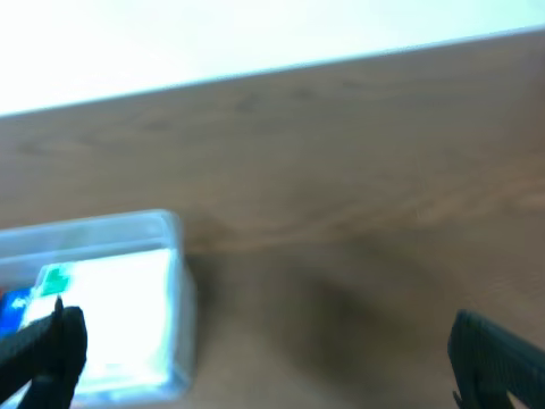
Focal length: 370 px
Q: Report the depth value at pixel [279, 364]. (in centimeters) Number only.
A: 31.6
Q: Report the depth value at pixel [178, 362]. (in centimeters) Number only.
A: 28.4
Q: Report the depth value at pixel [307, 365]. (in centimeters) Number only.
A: 31.3
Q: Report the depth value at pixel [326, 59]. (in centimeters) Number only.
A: 58.3
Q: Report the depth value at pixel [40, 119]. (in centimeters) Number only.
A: 62.7
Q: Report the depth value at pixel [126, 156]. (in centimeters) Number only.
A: 53.3
